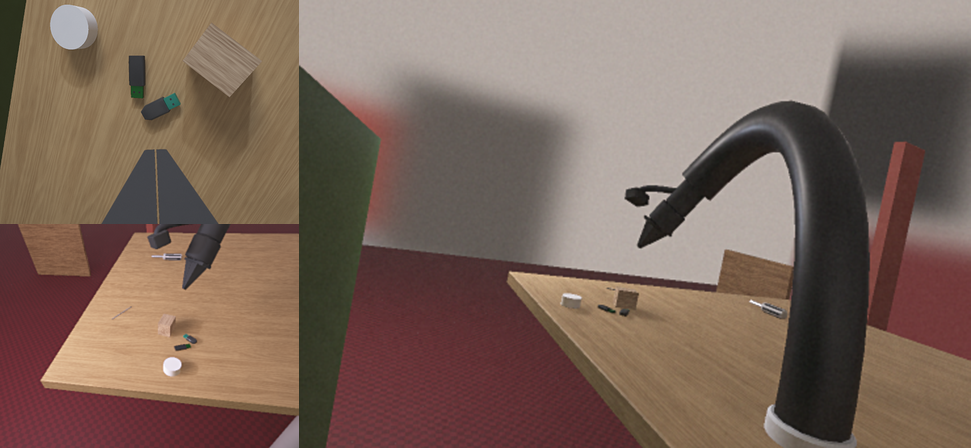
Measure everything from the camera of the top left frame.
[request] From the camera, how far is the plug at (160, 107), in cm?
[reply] 22.8 cm
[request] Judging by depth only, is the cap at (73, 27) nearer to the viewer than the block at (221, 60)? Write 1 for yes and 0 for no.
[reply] 0
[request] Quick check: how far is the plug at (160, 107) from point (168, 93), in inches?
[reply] 0.6 in
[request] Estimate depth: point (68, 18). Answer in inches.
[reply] 8.4 in
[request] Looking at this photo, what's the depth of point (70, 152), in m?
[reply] 0.280 m
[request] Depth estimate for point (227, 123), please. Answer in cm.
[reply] 22.6 cm
